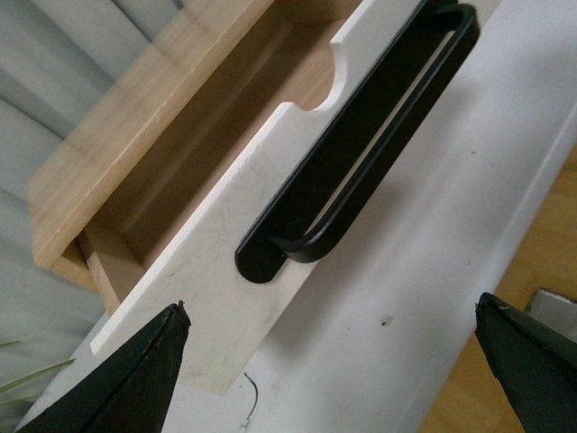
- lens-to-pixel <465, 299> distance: 25.7 centimetres
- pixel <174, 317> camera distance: 9.2 centimetres
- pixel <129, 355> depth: 7.7 centimetres
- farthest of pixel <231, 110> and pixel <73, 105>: pixel <73, 105>
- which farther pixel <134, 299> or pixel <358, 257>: pixel <358, 257>
